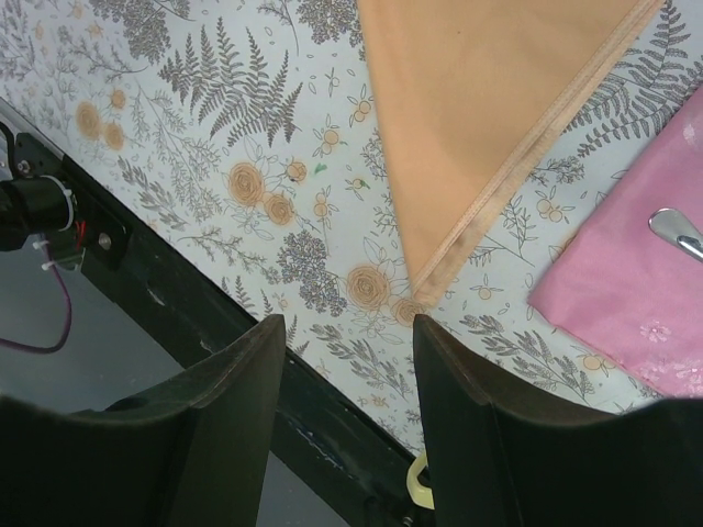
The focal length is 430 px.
How far forward until the jaws are level with the triangular peach-orange cloth napkin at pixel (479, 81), in metres? Number only. 0.202
Test item: indicate whether the triangular peach-orange cloth napkin is located left or right of the gripper. right
